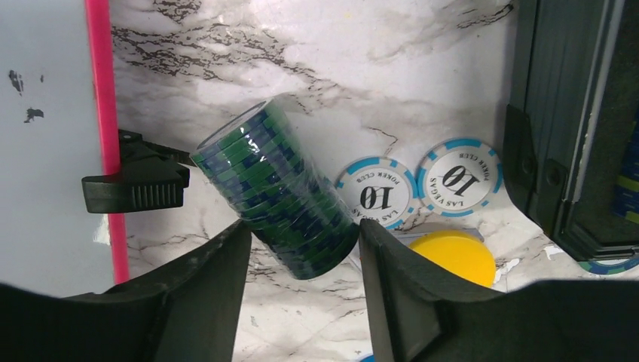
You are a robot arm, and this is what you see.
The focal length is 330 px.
How much do the fingers need to go left or right to get in line with the whiteboard seen at (45, 113) in cm?
left: 7.7
Give me the side offset to the yellow button seen at (452, 256), measured from the fingertips. Use cm.
right: 7.0
At what distance from the camera does the whiteboard seen at (45, 113) appear in cm? Digits only.
9.8
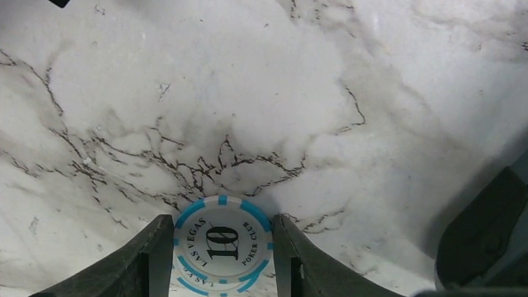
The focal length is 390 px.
At what distance from the camera does the poker chip seen at (223, 244) appear in cm? Digits only.
15.8
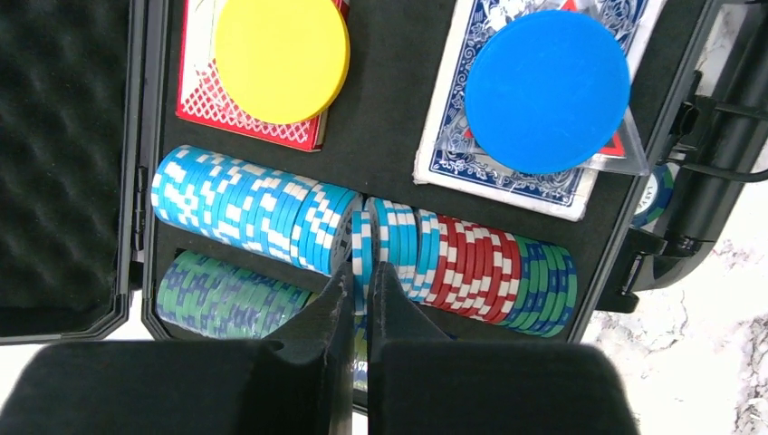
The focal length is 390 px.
At what distance from the camera does the blue deck seen at (454, 155) appear in cm? Digits only.
14.9
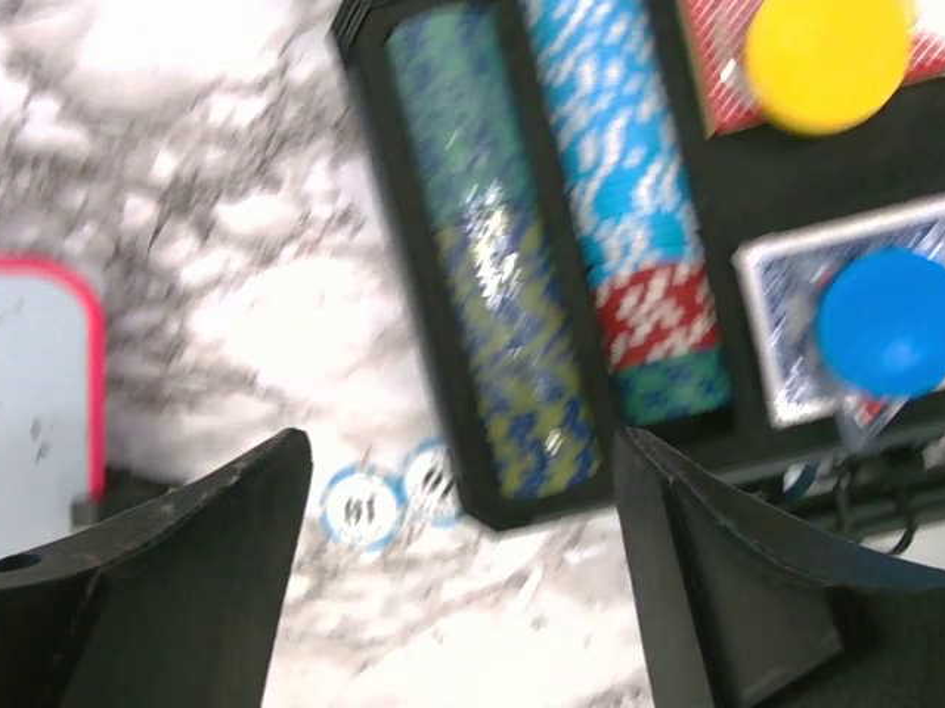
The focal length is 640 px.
At what distance from the camera does the blue button seen at (894, 323) appear in cm? Digits only.
20.7
